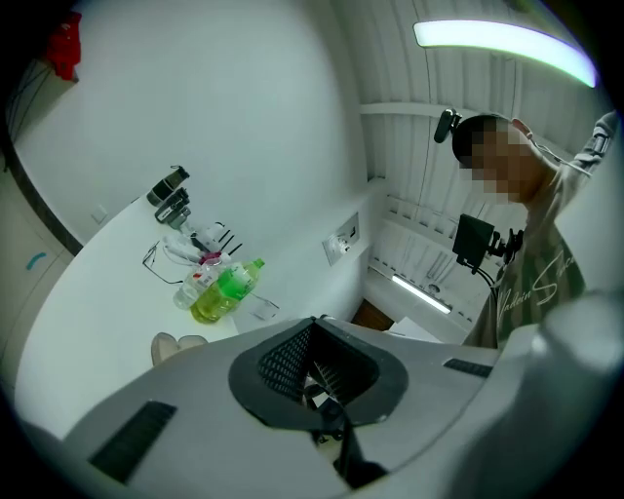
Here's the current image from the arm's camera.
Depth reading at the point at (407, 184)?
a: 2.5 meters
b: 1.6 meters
b
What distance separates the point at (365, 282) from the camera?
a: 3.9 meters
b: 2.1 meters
a
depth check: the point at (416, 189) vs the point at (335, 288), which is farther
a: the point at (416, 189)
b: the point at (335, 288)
b
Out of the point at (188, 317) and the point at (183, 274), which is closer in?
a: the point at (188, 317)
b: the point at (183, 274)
a
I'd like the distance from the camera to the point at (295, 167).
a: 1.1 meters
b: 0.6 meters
a
